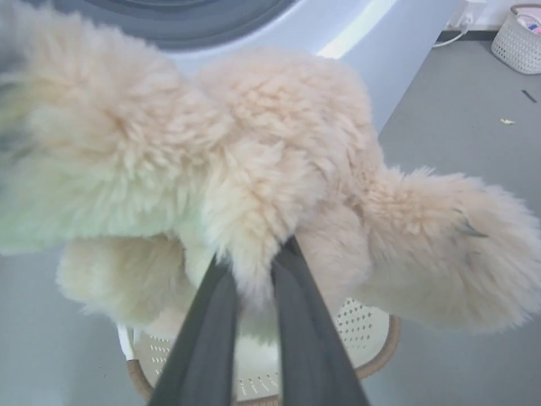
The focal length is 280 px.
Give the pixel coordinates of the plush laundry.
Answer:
(259, 163)

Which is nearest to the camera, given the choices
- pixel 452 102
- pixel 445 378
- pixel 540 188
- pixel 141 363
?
pixel 141 363

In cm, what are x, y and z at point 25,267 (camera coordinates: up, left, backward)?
(-10.6, 40.2, -43.3)

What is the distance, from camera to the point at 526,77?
3.086ft

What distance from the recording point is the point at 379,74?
1.146 feet

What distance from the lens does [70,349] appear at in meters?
0.39

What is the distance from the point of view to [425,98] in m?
0.80

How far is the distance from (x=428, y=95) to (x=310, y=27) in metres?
0.69

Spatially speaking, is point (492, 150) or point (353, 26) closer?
point (353, 26)

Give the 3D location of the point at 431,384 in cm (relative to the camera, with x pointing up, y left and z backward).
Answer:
(-28.0, -24.7, -42.3)

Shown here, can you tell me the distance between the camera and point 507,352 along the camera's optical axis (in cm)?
45.4

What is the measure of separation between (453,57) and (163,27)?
1.08 meters

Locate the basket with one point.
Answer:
[372, 355]

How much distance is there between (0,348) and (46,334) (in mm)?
63

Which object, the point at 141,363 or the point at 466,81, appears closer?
the point at 141,363

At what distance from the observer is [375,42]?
0.31 m

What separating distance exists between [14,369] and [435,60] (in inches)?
51.22

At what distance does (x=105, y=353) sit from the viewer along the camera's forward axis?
0.39 m

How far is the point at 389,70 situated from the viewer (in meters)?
0.35
